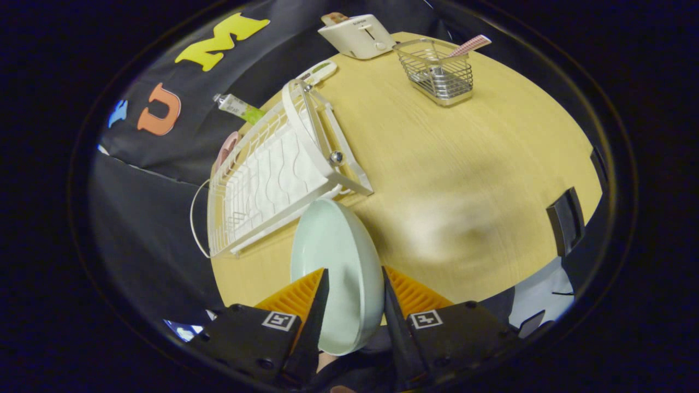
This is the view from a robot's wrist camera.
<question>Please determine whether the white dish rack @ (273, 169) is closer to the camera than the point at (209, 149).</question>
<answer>Yep.</answer>
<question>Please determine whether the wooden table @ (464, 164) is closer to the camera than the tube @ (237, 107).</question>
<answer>Yep.</answer>
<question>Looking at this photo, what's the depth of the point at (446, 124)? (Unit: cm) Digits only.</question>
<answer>18.5</answer>
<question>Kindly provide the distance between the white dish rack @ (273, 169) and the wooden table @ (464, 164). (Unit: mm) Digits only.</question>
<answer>343</answer>
